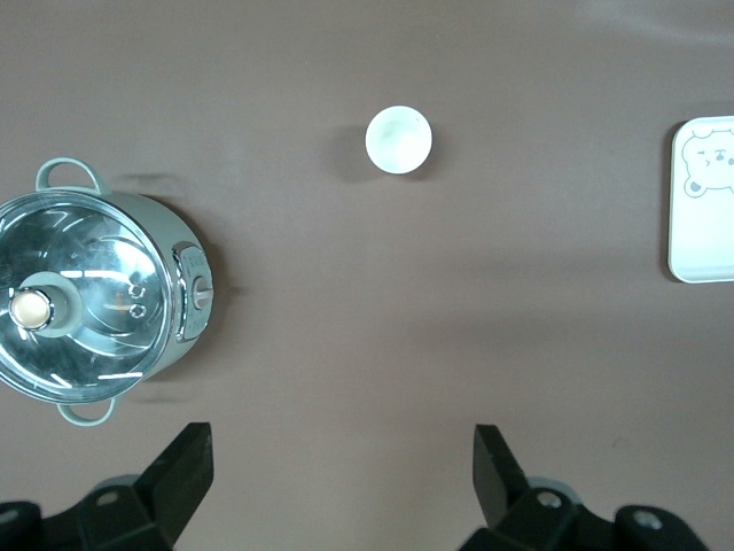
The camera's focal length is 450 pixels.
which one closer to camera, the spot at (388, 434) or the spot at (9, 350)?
The spot at (9, 350), I think.

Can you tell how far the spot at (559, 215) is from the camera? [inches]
It's about 24.0 in away.

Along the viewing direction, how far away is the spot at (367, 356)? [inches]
Close to 24.9 in.

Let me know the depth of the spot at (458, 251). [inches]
It's about 24.2 in away.

